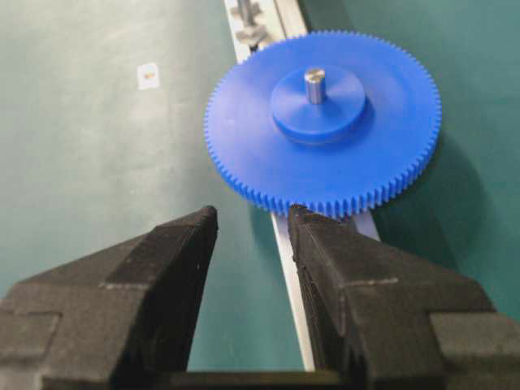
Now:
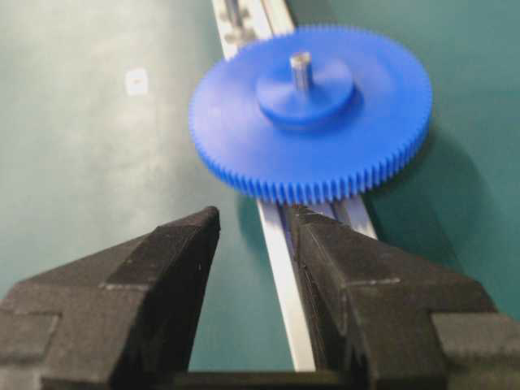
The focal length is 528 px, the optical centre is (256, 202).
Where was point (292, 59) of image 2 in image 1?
[307, 76]
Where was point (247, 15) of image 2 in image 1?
[258, 12]
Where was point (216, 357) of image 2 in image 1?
[231, 361]
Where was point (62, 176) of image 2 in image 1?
[77, 174]
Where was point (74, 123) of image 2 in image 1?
[87, 118]
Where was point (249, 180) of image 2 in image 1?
[264, 196]
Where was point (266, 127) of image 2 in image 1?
[278, 139]
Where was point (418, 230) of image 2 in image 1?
[423, 241]
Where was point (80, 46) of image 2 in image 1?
[90, 35]
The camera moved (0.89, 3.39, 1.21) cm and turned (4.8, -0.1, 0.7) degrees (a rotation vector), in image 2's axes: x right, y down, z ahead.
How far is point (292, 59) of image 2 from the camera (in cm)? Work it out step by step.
Match in image 1: (307, 76)
Lens distortion: small
Without the rotation = (307, 76) rotated by (-4.8, 0.1, -0.7) degrees = (306, 121)
Disparity in y = 121 - 59 = 62 px
Pixels from centre = 121 - 202 = -81 px
Depth = (focal length * move down - pixels from centre * move ahead) / disparity = (528 * 3.39 - (-81) * 1.21) / 62 = (1789.92 - (-98.01)) / 62 = 1887.93 / 62 = 30.5 cm
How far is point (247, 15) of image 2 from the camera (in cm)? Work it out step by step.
Match in image 1: (258, 12)
Lens distortion: small
Without the rotation = (258, 12) rotated by (-4.8, 0.1, -0.7) degrees = (257, 61)
Disparity in y = 61 - 15 = 46 px
Pixels from centre = 61 - 202 = -141 px
Depth = (focal length * move down - pixels from centre * move ahead) / disparity = (528 * 3.39 - (-141) * 1.21) / 46 = (1789.92 - (-170.61)) / 46 = 1960.53 / 46 = 42.6 cm
